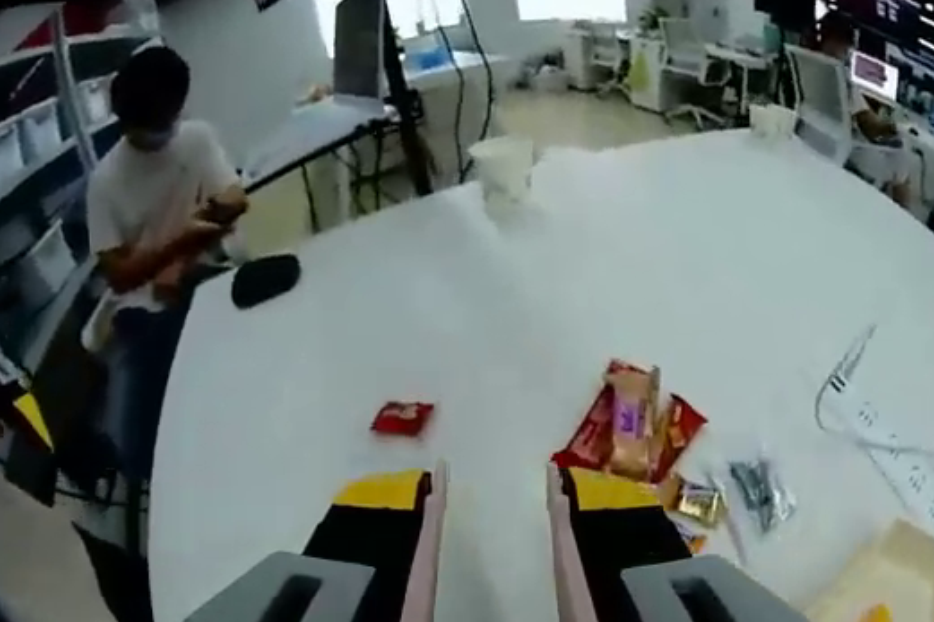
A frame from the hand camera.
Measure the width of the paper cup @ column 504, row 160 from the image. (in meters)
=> I'd say 0.065 m.
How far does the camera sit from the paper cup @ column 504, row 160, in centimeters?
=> It's roughly 39.7 cm from the lens.
